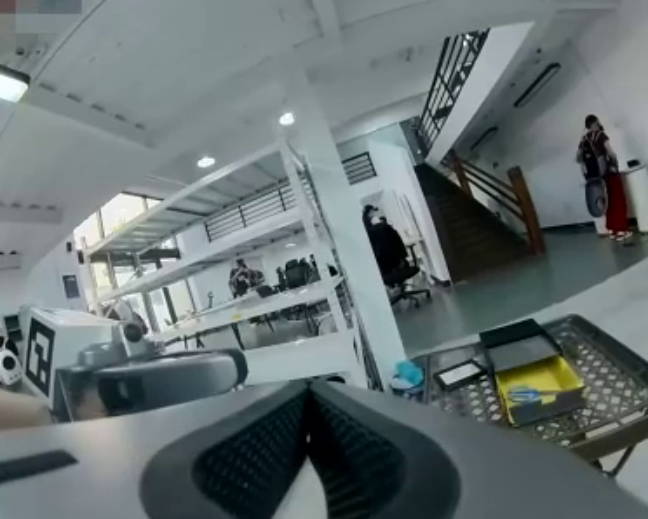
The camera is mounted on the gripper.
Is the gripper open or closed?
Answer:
The gripper is closed, or very nearly so, with its fingertips together.
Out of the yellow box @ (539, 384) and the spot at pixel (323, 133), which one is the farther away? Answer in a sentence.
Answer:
Depth comparison of the yellow box @ (539, 384) and the spot at pixel (323, 133): the farther is the spot at pixel (323, 133).
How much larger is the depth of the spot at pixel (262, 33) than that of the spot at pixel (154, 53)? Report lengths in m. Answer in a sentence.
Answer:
Relative to the camera, the spot at pixel (262, 33) is deeper than the spot at pixel (154, 53) by 0.2 m.
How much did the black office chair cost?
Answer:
Can't tell from the photo.
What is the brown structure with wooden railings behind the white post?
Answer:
It is a staircase.
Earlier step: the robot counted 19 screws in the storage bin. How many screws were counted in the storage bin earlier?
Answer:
The robot counted 19 screws in the storage bin.
